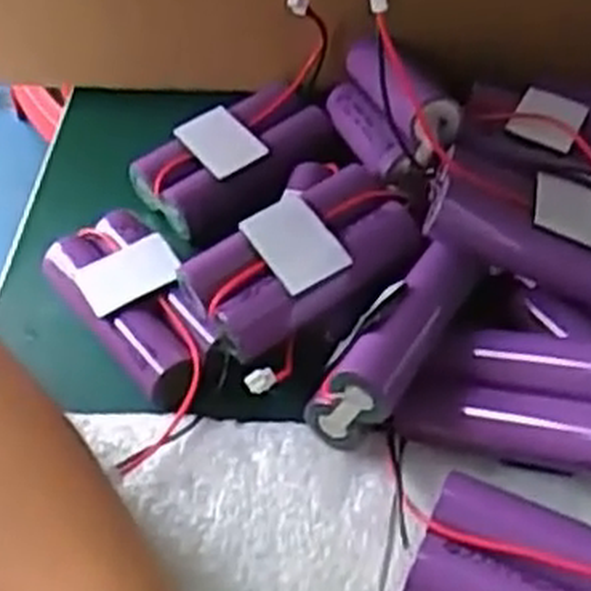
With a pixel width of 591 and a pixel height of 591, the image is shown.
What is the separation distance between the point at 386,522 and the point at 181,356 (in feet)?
0.255

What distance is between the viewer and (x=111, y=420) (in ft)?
0.981

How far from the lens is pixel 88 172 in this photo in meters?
0.367

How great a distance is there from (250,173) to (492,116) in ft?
0.276

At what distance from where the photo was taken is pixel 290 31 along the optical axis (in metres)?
0.346

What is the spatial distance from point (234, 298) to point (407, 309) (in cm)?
4.9

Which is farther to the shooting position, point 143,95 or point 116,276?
point 143,95

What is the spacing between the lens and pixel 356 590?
0.854ft

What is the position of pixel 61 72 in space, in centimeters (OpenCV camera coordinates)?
(-9.0, -8.6, 39.4)

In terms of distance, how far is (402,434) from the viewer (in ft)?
0.947

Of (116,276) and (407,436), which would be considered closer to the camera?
(407,436)

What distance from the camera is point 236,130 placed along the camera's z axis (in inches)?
13.88

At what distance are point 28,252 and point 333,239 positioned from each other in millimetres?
109

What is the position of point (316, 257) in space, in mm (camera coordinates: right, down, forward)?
(6, -11, 294)

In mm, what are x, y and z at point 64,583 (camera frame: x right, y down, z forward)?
(-48, 59, 215)

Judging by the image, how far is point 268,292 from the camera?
0.293 metres

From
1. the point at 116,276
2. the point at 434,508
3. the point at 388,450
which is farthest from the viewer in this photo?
the point at 116,276

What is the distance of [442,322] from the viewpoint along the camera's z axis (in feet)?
0.943

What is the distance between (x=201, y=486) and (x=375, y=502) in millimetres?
48

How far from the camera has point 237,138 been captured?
0.349m

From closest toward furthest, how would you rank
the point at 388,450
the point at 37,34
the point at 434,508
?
the point at 434,508, the point at 388,450, the point at 37,34

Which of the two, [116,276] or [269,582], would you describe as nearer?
[269,582]

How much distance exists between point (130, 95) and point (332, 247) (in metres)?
0.140
